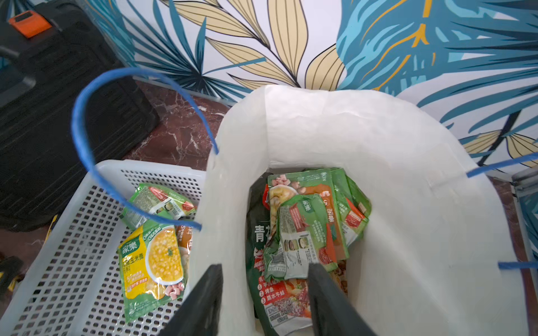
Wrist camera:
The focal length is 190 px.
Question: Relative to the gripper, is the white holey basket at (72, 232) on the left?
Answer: yep

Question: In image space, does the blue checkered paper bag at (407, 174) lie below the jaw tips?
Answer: Nope.

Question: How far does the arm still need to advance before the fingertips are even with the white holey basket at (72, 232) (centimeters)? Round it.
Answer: 19 centimeters more.

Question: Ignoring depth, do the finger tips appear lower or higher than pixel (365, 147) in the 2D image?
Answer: In the 2D image, the finger tips appear lower than pixel (365, 147).

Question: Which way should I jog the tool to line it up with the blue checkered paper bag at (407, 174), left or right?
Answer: From what I can see, right.

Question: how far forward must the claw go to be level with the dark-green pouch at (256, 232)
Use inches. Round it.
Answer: 7 inches or so.

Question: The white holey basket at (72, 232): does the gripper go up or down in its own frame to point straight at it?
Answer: In the gripper's frame, pointing straight at the white holey basket at (72, 232) requires the gripper to move down.

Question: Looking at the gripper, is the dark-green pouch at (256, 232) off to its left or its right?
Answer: Left, I think.

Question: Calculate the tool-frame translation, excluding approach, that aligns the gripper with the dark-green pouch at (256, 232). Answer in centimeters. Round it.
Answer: In gripper coordinates, pointing the fingers straight at the dark-green pouch at (256, 232) calls for a shift of 2 centimeters to the left and 16 centimeters down.

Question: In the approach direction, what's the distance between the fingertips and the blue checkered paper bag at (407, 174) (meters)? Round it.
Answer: About 0.15 meters along the axis.

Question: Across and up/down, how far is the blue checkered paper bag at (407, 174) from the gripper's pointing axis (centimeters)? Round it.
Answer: You'd move 18 centimeters to the right and 3 centimeters down.

